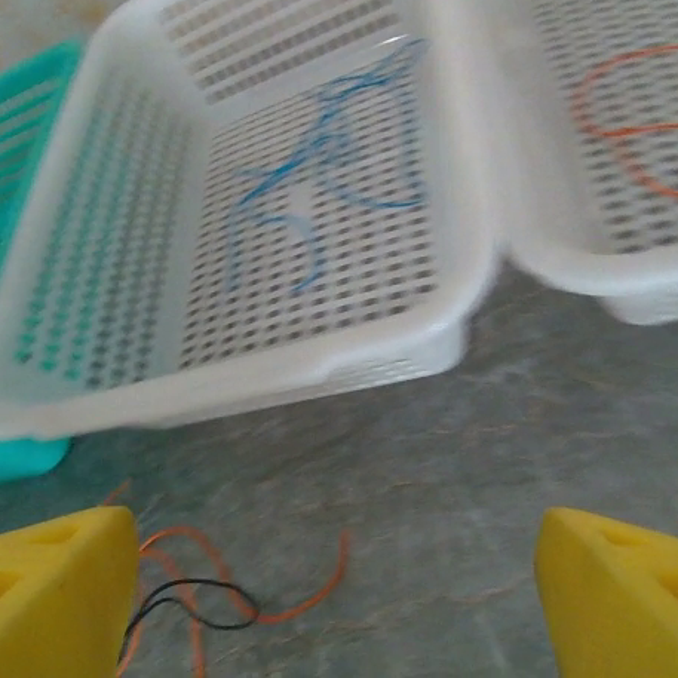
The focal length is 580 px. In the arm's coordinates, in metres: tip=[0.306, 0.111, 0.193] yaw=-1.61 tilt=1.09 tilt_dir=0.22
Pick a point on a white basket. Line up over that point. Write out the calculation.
White basket: pixel (149, 307)
Spot straight below the gripper: (535, 626)
Gap right in the picture: about -0.208 m
Gap up in the picture: about 0.191 m
Picture right, in the arm's axes = (cos(yaw), sin(yaw)) = (cos(-1.61), sin(-1.61)) = (-0.039, -0.999)
Picture up, in the arm's axes = (-sin(yaw), cos(yaw)) = (0.999, -0.039)
Move = gap right * picture right + gap up * picture up = -0.208 * (-0.039, -0.999) + 0.191 * (0.999, -0.039) = (0.199, 0.200) m
Goal = tip + move = (0.306, 0.111) + (0.199, 0.200) = (0.505, 0.311) m
Length of the move = sqrt(0.199^2 + 0.200^2) = 0.282 m
Lined up to begin with (within 0.02 m)? 0.282 >= 0.02, so no
